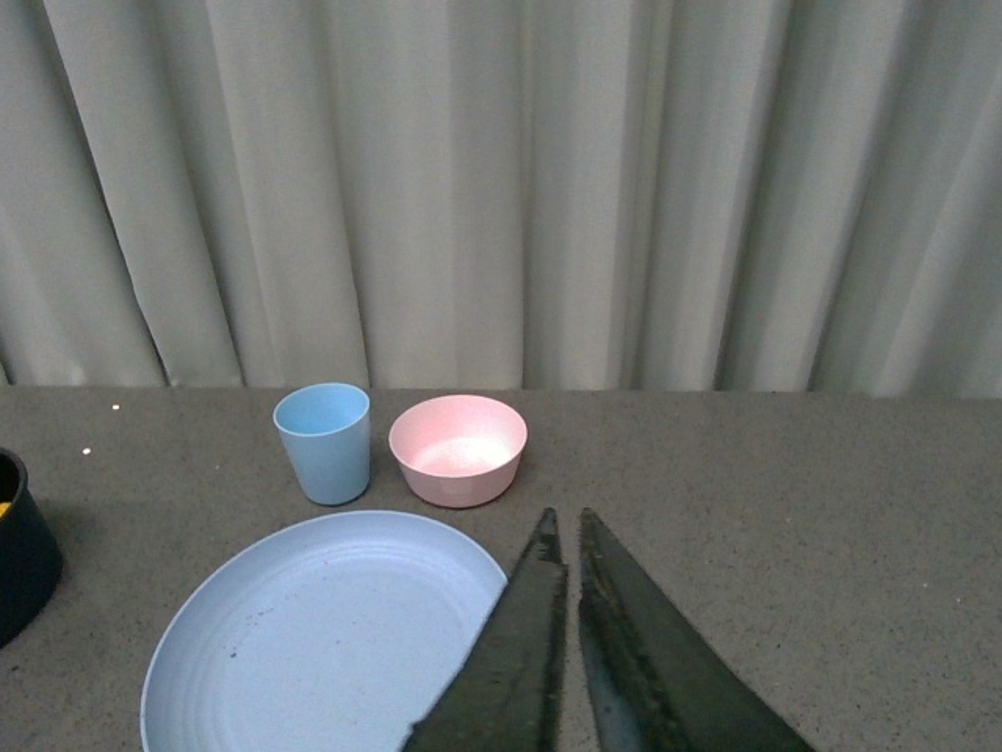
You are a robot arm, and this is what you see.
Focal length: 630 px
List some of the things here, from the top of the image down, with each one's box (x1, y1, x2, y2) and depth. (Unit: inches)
1. gray curtain: [0, 0, 1002, 396], 23.9 in
2. blue cup: [272, 382, 369, 506], 21.9 in
3. pink bowl: [388, 395, 528, 508], 23.6 in
4. black container: [0, 448, 63, 647], 17.0 in
5. white plate: [141, 511, 506, 752], 16.5 in

